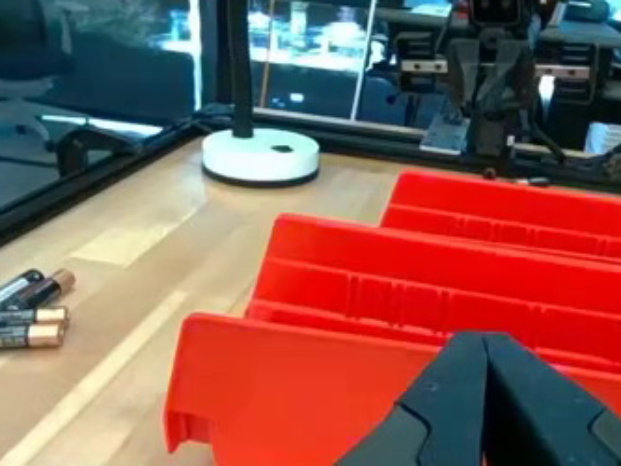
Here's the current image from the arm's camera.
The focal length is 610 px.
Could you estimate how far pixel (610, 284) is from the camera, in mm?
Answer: Approximately 276 mm
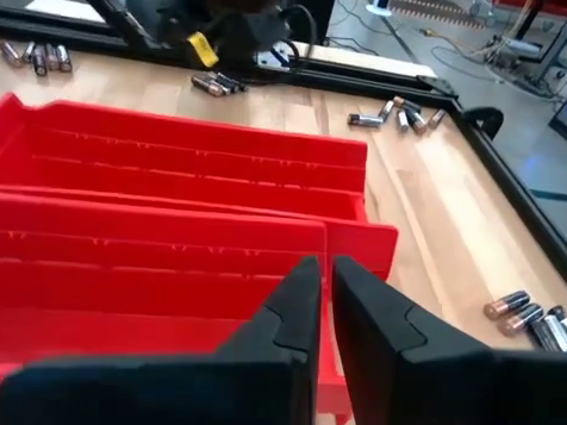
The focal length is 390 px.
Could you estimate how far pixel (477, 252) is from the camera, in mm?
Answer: Approximately 407 mm
